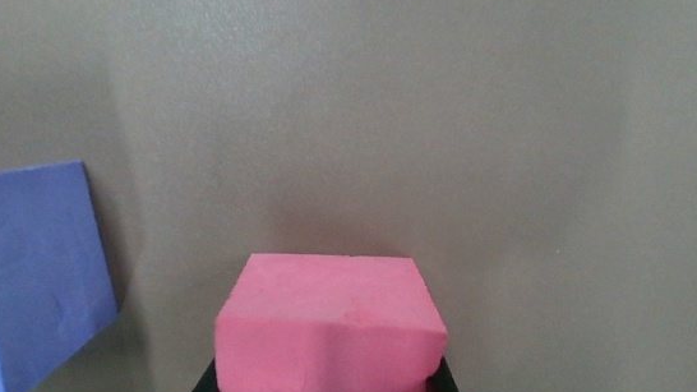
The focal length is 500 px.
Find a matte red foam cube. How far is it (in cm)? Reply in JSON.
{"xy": [329, 342], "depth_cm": 12.2}
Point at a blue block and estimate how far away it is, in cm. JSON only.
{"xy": [32, 291], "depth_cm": 14.0}
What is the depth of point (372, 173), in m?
0.18
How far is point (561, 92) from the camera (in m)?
0.18
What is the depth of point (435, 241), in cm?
18.4
